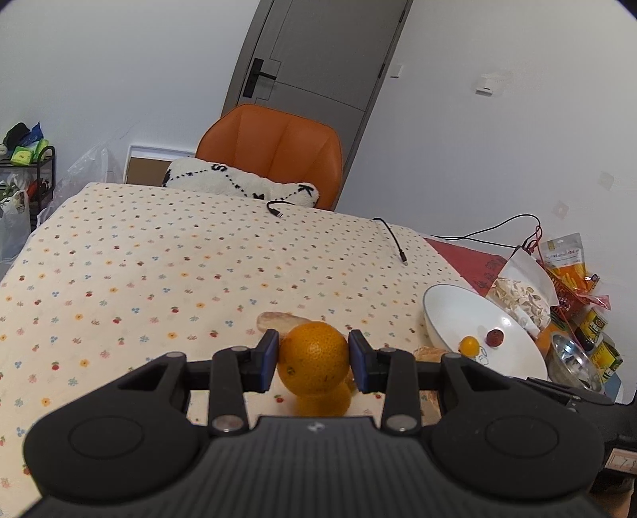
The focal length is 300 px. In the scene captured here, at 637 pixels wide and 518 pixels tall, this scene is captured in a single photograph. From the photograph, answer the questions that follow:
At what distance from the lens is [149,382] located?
81mm

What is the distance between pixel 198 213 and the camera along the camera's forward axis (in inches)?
16.74

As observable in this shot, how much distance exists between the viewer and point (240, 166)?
924mm

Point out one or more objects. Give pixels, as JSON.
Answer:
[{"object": "metal bowl", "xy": [573, 360]}]

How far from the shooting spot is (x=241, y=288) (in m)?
0.31

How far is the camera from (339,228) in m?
0.56

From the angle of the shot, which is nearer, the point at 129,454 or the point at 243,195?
the point at 129,454

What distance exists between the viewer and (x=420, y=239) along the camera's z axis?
0.67 meters

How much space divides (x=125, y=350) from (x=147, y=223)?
0.22 meters

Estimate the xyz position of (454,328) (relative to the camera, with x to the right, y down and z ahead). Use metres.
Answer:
(0.188, 0.084, 0.364)

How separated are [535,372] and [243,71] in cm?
173.8

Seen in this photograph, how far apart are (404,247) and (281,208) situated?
25.7 cm

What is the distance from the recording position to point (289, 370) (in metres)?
0.14

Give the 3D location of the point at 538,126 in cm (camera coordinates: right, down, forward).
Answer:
(80.8, -50.8, 75.5)

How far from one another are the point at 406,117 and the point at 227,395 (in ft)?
5.51

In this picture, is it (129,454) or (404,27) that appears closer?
(129,454)

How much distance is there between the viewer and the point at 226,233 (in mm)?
403

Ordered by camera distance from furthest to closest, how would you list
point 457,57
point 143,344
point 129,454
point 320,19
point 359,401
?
point 320,19
point 457,57
point 359,401
point 143,344
point 129,454
